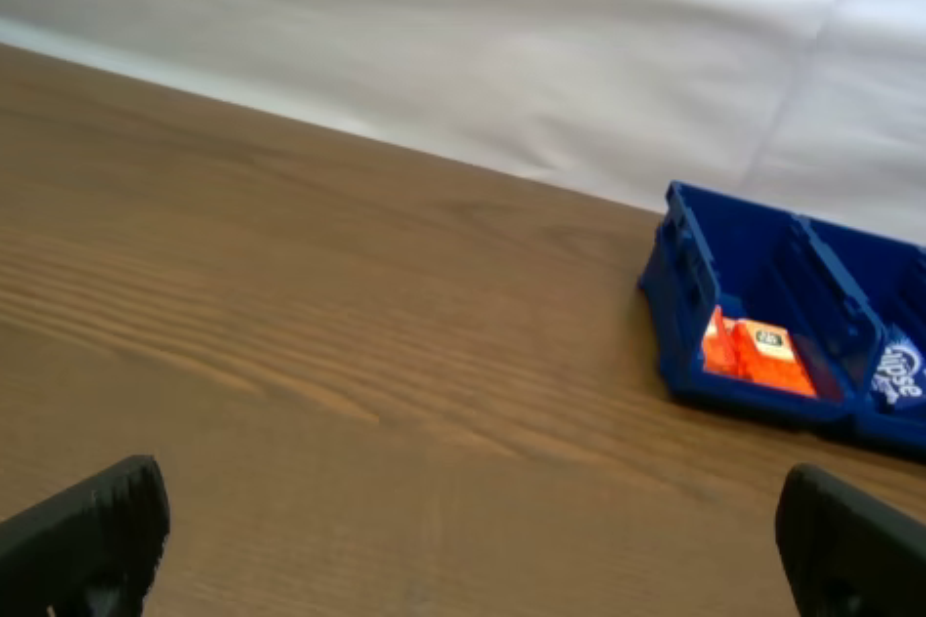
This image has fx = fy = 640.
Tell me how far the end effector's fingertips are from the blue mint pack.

39.1 centimetres

